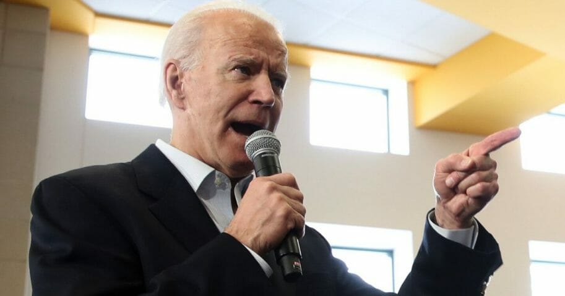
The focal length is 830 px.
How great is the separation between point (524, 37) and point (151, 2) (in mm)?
2571

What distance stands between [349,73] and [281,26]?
4792 millimetres

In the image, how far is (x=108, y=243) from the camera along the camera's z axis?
155 centimetres

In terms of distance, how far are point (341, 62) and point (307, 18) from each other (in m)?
0.76

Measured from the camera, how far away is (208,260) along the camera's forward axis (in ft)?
4.69

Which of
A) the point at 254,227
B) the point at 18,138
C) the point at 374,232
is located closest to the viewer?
the point at 254,227

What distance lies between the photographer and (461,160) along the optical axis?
65.7 inches

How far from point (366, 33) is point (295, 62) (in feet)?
2.21

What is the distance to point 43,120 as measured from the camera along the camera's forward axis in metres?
5.72

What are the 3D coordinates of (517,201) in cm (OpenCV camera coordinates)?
(197, 45, 693)

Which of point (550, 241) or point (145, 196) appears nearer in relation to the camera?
point (145, 196)

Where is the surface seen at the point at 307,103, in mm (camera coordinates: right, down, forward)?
(195, -352, 6539)

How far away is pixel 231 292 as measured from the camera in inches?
56.0

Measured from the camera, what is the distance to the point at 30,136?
5.45 metres

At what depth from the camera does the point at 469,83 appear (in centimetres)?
649

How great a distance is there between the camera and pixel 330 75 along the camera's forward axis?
6898mm

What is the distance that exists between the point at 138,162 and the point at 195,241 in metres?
0.29

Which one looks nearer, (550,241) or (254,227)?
(254,227)

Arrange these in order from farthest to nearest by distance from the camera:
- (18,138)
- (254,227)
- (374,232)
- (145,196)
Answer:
(374,232)
(18,138)
(145,196)
(254,227)

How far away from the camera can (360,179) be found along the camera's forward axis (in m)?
6.50

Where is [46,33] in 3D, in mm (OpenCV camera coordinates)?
(-1630, -796, 5727)

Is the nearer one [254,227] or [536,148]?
[254,227]

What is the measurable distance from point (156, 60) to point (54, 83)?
0.90 metres
